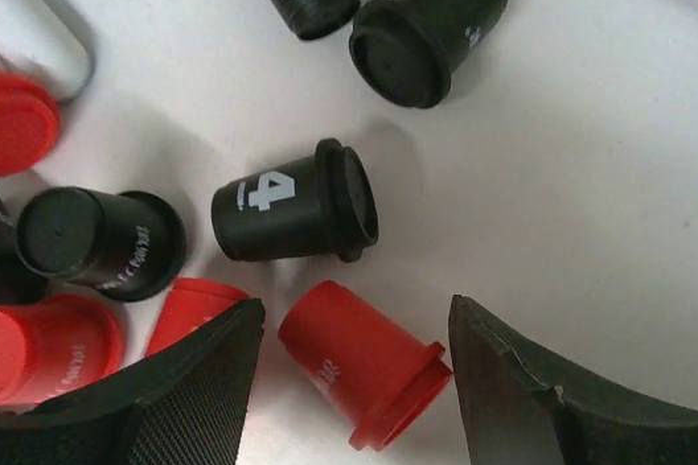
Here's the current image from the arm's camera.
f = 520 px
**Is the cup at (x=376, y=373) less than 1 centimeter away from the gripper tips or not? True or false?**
false

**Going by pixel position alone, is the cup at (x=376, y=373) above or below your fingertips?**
below

